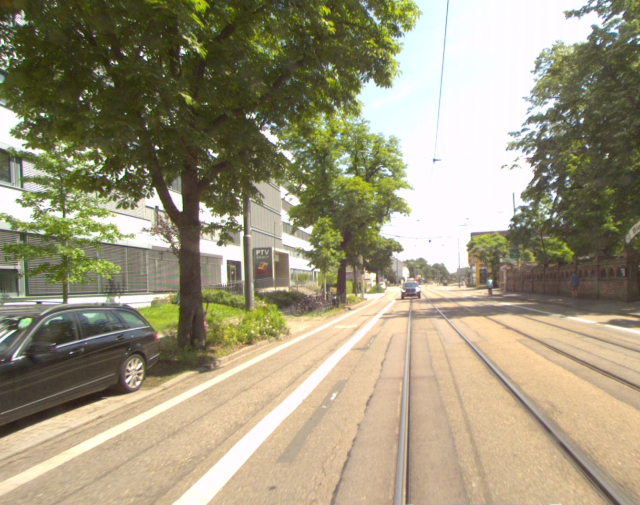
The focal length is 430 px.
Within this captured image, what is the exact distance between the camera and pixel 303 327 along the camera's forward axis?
17.9 meters

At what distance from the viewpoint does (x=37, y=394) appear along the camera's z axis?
585cm

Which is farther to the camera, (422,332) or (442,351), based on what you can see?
(422,332)

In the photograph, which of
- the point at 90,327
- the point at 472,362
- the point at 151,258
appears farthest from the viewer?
the point at 151,258

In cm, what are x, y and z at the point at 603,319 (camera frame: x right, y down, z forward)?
(1026, 238, 1377)

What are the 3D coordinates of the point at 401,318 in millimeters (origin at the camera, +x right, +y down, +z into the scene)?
(3770, 2944, 18893)

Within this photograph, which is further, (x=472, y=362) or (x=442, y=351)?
(x=442, y=351)

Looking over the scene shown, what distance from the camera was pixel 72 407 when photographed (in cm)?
643

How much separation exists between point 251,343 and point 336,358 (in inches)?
127

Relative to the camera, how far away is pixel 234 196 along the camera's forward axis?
11.7 m

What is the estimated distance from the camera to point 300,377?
805 centimetres

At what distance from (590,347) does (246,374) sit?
7381 millimetres

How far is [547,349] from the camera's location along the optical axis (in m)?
8.66

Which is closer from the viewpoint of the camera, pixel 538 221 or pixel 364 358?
pixel 364 358

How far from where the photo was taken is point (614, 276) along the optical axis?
2059 cm

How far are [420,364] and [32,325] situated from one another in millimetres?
5998

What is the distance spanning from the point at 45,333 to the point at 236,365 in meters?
4.23

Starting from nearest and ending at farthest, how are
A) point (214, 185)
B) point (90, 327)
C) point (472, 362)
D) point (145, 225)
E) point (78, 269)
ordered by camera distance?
point (90, 327) < point (472, 362) < point (214, 185) < point (78, 269) < point (145, 225)

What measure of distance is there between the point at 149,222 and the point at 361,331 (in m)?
17.8

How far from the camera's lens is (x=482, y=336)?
37.0 ft

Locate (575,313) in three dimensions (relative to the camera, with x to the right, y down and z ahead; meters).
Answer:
(11.14, 2.59, 16.86)

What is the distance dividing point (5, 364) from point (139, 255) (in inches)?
900

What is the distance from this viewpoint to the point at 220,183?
11.9 m
